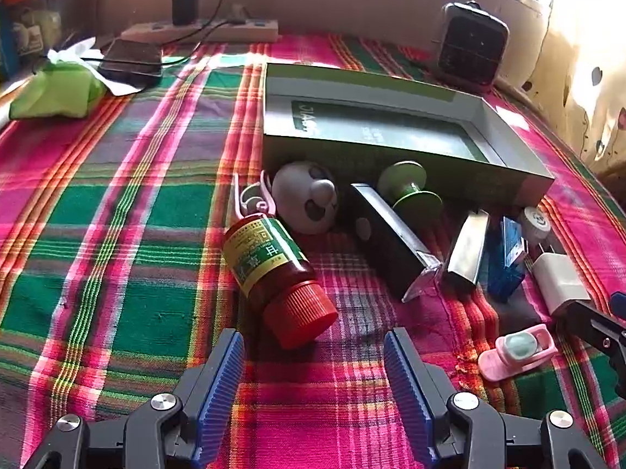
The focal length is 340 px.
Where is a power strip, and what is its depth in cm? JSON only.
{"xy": [253, 29], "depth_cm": 42.9}
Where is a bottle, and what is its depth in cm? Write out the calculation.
Location: (275, 275)
Opposite edges: (247, 298), (306, 259)
Size in the image = √((306 − 247)² + (298 − 259)²) = 71 px
Actual size ≈ 2.9 cm
Depth = focal length × actual size ÷ size in the image = 340 × 2.9 ÷ 71 = 13.9 cm
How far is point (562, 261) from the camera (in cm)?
18.2
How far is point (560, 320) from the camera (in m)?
0.173
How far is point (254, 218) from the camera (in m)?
0.145
